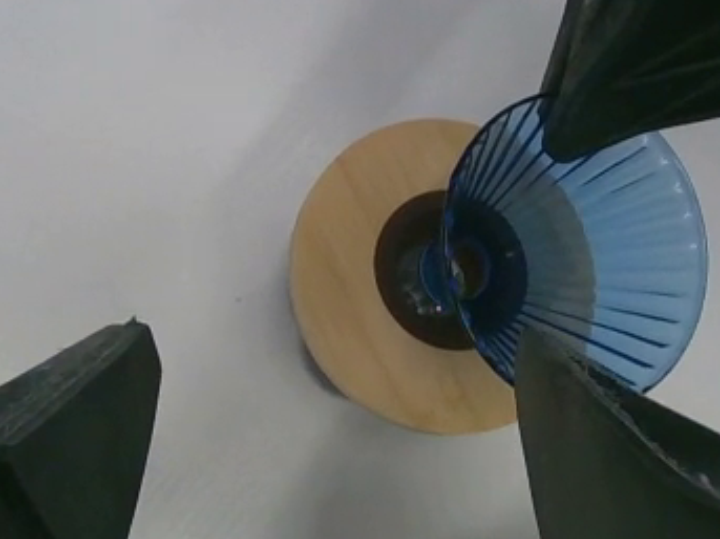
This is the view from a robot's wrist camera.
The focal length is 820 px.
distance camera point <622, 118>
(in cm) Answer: 23.6 cm.
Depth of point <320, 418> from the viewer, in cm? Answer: 37.4 cm.
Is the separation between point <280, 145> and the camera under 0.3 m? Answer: No.
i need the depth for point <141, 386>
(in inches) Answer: 5.5 in.
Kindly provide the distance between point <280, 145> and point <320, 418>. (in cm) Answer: 13.2 cm.
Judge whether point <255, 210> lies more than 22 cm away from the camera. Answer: Yes.
